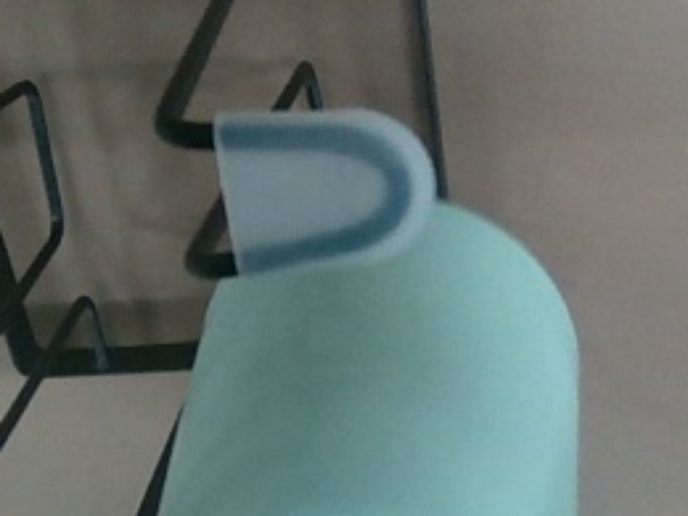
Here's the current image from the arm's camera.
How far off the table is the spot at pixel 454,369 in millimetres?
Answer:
130 millimetres
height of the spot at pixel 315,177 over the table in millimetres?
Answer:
149 millimetres
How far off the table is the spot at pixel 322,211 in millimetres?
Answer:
149 millimetres
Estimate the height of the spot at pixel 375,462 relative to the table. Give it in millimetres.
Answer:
152 millimetres
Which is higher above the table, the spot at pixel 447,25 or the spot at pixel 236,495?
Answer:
the spot at pixel 236,495
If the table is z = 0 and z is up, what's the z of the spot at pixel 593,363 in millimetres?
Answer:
0 millimetres
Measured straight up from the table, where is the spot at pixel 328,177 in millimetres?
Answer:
149 millimetres
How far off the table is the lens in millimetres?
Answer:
258 millimetres
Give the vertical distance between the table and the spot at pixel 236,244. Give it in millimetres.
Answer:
149 millimetres
